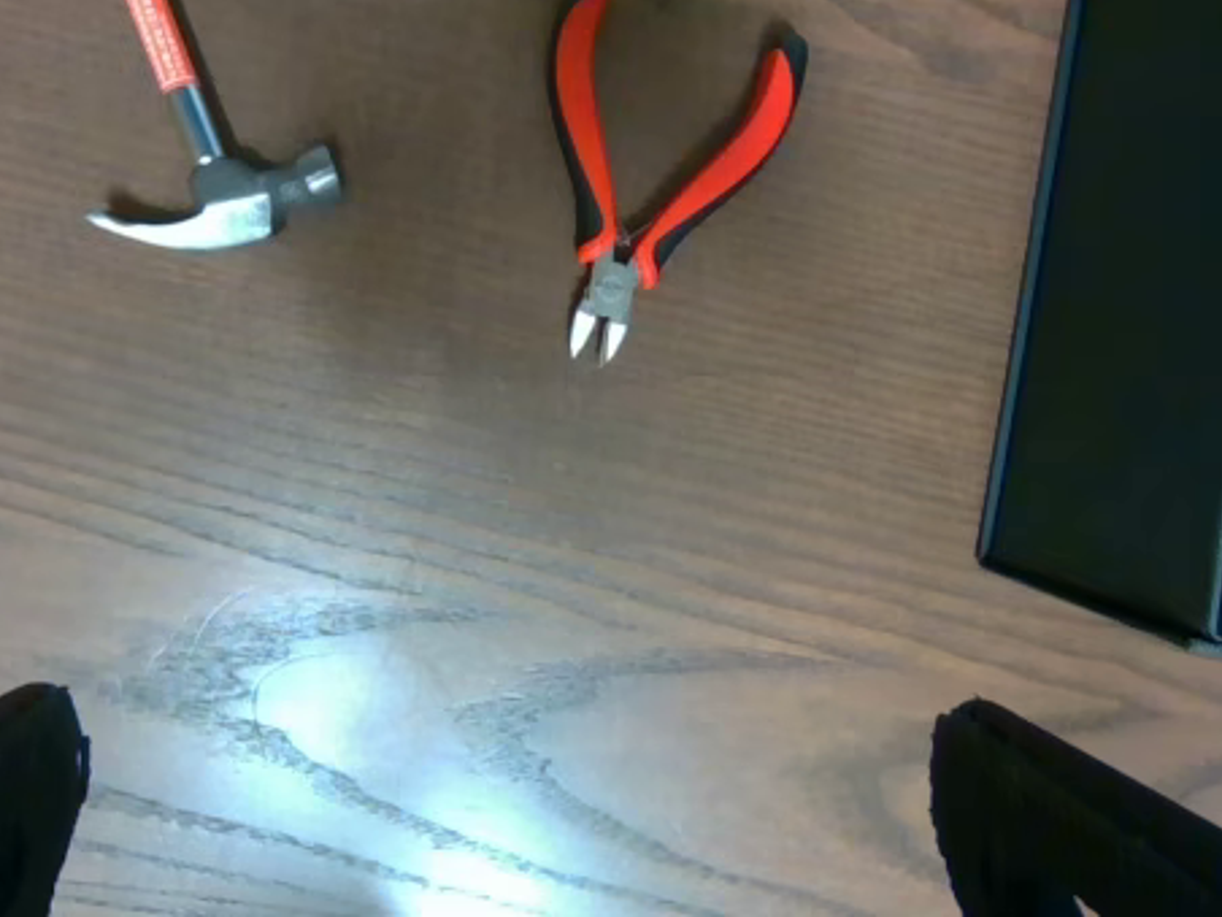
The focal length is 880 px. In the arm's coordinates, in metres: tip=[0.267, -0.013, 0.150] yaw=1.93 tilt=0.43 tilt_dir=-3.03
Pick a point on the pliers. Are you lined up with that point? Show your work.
Pliers: at (625, 255)
Spot straight below the gripper: (449, 524)
Offset right in the picture ~ 0.048 m
Offset up in the picture ~ 0.078 m
Picture right, in the arm's axes = (cos(yaw), sin(yaw)) = (cos(1.93), sin(1.93)) = (-0.352, 0.936)
Picture up, in the arm's axes = (-sin(yaw), cos(yaw)) = (-0.936, -0.352)
Move = offset right * picture right + offset up * picture up = 0.048 * (-0.352, 0.936) + 0.078 * (-0.936, -0.352) = (-0.090, 0.017) m
New position = tip + move = (0.267, -0.013) + (-0.090, 0.017) = (0.177, 0.004) m
Length of the move = sqrt((-0.090)**2 + 0.017**2) = 0.092 m
Lined up (within 0.02 m)? 0.092 >= 0.02, so no
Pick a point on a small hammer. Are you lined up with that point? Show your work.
Small hammer: at (247, 196)
Spot straight below the gripper: (449, 524)
Offset right in the picture ~ -0.055 m
Offset up in the picture ~ 0.090 m
Picture right, in the arm's axes = (cos(yaw), sin(yaw)) = (cos(1.93), sin(1.93)) = (-0.352, 0.936)
Picture up, in the arm's axes = (-sin(yaw), cos(yaw)) = (-0.936, -0.352)
Move = offset right * picture right + offset up * picture up = -0.055 * (-0.352, 0.936) + 0.090 * (-0.936, -0.352) = (-0.065, -0.083) m
New position = tip + move = (0.267, -0.013) + (-0.065, -0.083) = (0.202, -0.096) m
Length of the move = sqrt((-0.065)**2 + (-0.083)**2) = 0.105 m
Lined up (within 0.02 m)? 0.105 >= 0.02, so no
